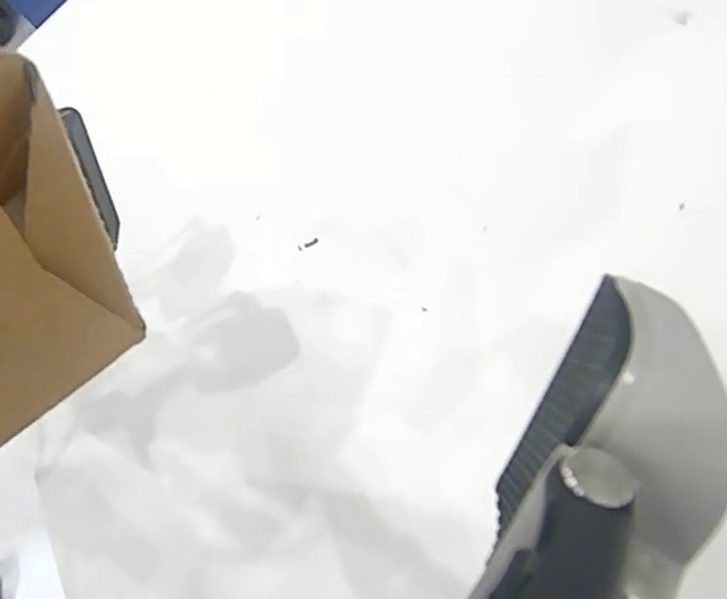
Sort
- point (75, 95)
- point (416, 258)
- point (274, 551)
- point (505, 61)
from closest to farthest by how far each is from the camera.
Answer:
point (274, 551) → point (416, 258) → point (505, 61) → point (75, 95)

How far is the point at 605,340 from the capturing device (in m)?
0.10

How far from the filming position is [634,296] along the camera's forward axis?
0.10 metres

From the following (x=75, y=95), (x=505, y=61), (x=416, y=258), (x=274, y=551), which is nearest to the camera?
(x=274, y=551)

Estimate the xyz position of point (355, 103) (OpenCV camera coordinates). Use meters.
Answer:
(-0.001, -0.117, 0.383)

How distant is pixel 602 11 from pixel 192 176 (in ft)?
0.80

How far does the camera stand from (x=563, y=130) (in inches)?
12.87

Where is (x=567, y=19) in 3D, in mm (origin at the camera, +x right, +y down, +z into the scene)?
(107, -148, 357)

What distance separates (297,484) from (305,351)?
2.54 inches

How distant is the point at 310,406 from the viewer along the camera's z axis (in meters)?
0.30

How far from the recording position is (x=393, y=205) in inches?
13.39

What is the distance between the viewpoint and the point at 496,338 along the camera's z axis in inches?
11.46

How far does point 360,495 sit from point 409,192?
15.5 cm

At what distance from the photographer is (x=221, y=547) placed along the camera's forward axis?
287mm

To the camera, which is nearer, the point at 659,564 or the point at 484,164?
the point at 659,564

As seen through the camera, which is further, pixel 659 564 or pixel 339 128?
pixel 339 128

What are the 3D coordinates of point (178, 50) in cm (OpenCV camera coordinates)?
(-13.9, -19.8, 47.7)

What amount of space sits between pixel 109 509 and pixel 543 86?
0.31 m

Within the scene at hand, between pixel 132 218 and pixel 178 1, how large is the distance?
8.88 inches

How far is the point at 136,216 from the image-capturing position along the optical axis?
40.7cm

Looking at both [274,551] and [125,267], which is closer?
[274,551]

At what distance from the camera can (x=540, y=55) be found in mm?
352

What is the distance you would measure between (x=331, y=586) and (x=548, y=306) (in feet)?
0.48
